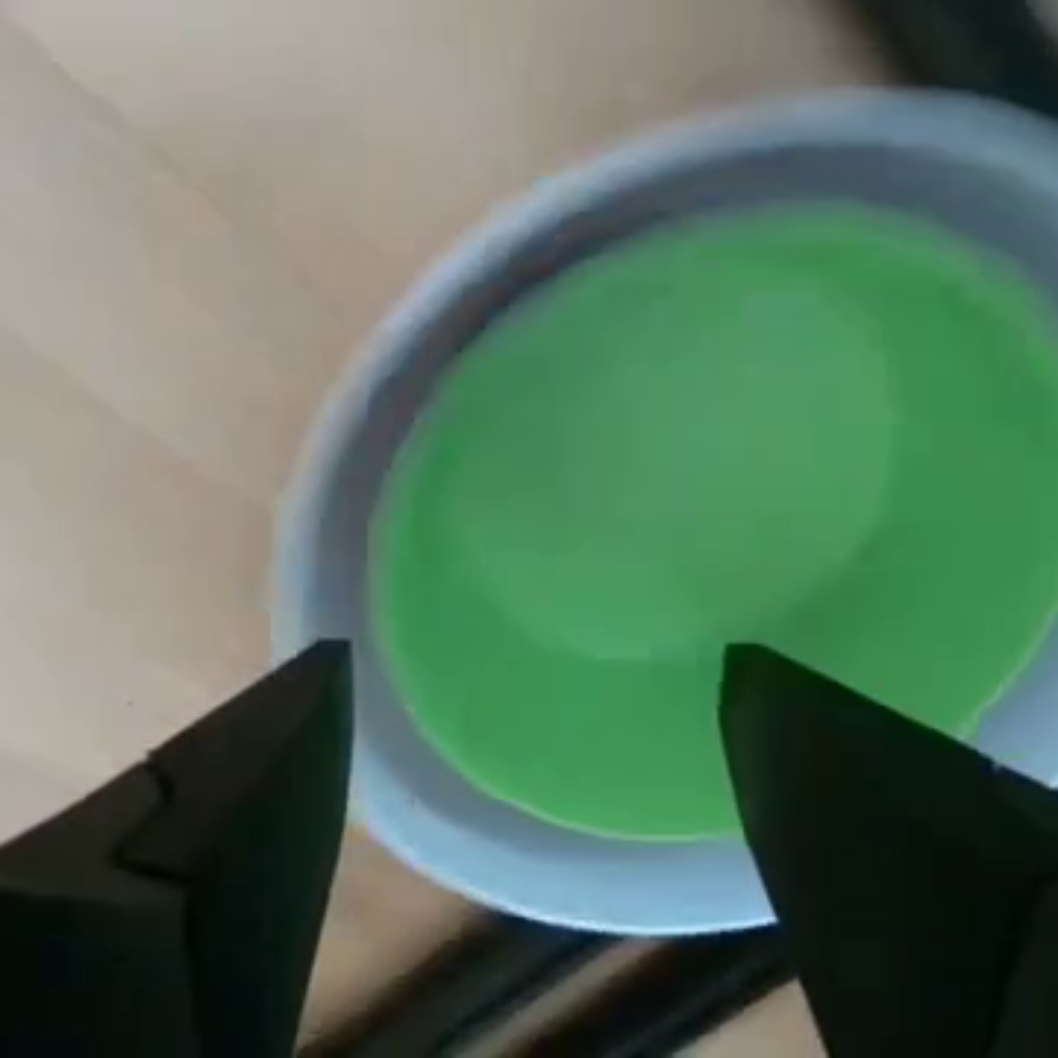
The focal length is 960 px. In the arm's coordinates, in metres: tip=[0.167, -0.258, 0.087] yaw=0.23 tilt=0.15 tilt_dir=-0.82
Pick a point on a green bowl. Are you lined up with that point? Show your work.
Green bowl: at (750, 445)
Going straight down, the gripper lands at: (483, 424)
Offset right in the picture ≈ 0.054 m
Offset up in the picture ≈ -0.006 m
Picture right, in the arm's axes = (cos(yaw), sin(yaw)) = (cos(0.23), sin(0.23)) = (0.974, 0.228)
Picture up, in the arm's axes = (-sin(yaw), cos(yaw)) = (-0.228, 0.974)
Move = offset right * picture right + offset up * picture up = 0.054 * (0.974, 0.228) + (-0.006) * (-0.228, 0.974) = (0.054, 0.006) m
New position = tip + move = (0.167, -0.258) + (0.054, 0.006) = (0.221, -0.252) m
Length of the move = sqrt(0.054^2 + 0.006^2) = 0.054 m
Lined up (within 0.02 m)? 0.054 >= 0.02, so no
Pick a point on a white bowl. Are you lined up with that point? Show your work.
White bowl: at (844, 142)
Going straight down, the gripper lands at: (483, 424)
Offset right in the picture ≈ 0.049 m
Offset up in the picture ≈ 0.053 m
Picture right, in the arm's axes = (cos(yaw), sin(yaw)) = (cos(0.23), sin(0.23)) = (0.974, 0.228)
Picture up, in the arm's axes = (-sin(yaw), cos(yaw)) = (-0.228, 0.974)
Move = offset right * picture right + offset up * picture up = 0.049 * (0.974, 0.228) + 0.053 * (-0.228, 0.974) = (0.036, 0.063) m
New position = tip + move = (0.167, -0.258) + (0.036, 0.063) = (0.203, -0.195) m
Length of the move = sqrt(0.036^2 + 0.063^2) = 0.073 m
Lined up (within 0.02 m)? 0.073 >= 0.02, so no
